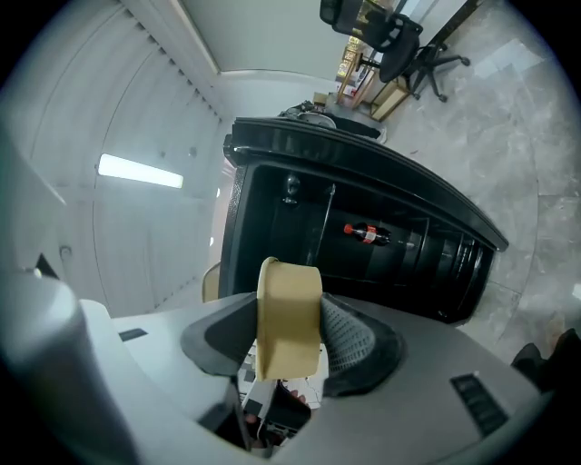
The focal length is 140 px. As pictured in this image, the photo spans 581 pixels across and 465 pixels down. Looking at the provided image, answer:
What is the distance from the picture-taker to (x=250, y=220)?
0.835 feet

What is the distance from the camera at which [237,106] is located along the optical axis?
6.694 ft

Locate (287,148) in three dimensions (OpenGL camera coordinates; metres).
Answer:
(-0.004, 0.113, -0.176)

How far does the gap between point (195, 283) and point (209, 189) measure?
2171mm

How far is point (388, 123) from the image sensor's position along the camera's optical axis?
3.942ft

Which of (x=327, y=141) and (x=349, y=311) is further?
(x=327, y=141)

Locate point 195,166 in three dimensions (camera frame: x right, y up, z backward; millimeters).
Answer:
(-1727, 1133, -2084)

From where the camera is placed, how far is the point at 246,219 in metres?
0.23

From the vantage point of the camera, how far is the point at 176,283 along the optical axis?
2087 millimetres

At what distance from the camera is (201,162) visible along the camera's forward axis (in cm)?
218.5

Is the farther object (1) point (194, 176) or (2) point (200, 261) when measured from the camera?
(2) point (200, 261)

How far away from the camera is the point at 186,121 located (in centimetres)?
150.8

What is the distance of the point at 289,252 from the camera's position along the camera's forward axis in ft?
1.70

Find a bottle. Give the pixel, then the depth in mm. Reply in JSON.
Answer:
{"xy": [367, 235], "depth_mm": 378}

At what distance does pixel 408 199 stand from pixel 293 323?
28.7 cm

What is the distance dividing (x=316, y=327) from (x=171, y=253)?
9.097ft

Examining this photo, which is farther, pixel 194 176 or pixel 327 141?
pixel 194 176

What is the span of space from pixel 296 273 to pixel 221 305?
57 mm
